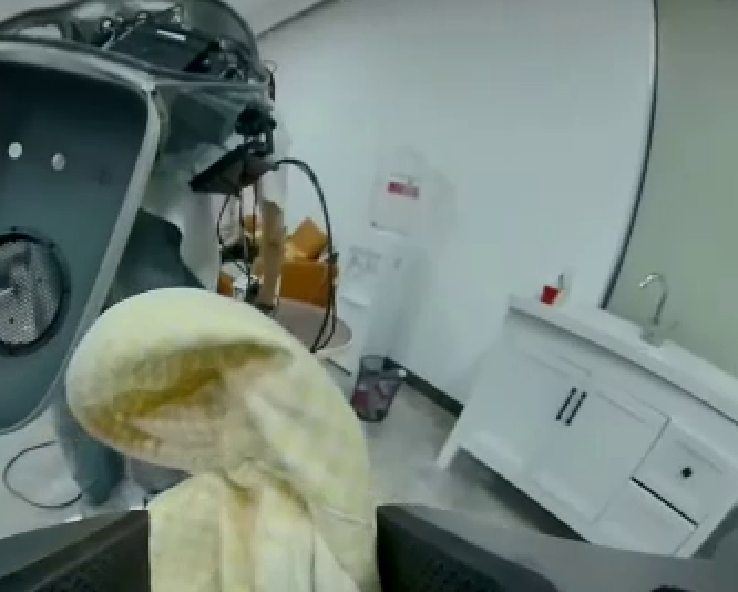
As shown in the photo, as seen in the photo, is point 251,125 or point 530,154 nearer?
point 251,125

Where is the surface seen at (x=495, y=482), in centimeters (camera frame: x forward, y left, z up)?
(141.0, -61.1, -80.5)

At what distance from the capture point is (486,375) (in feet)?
4.30

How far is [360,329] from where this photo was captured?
6.446ft

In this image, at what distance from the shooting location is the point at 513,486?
55.22 inches

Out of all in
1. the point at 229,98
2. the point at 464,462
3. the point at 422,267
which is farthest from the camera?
the point at 422,267

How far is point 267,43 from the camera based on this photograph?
9.913 feet

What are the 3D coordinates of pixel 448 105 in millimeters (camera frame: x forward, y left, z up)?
(1939, -501, 1101)

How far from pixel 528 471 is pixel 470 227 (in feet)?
4.03

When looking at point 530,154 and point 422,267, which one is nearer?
point 530,154

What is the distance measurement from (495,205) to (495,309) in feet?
1.74

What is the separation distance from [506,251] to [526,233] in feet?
0.43

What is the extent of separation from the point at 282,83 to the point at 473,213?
226.8 centimetres

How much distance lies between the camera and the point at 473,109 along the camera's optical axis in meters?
1.85

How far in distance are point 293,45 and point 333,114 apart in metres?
1.01

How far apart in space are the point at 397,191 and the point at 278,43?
237.7 cm

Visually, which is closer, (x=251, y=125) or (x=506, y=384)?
(x=251, y=125)

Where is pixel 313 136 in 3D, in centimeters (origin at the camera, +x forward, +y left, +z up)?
(266.9, 39.5, 131.4)

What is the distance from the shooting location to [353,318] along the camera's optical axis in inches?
78.48

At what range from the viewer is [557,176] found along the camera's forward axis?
1.59 m

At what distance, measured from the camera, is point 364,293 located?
1.95 meters

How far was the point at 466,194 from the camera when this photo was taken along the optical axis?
1.90 metres

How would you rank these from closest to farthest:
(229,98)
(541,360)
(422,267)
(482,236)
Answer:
(229,98)
(541,360)
(482,236)
(422,267)
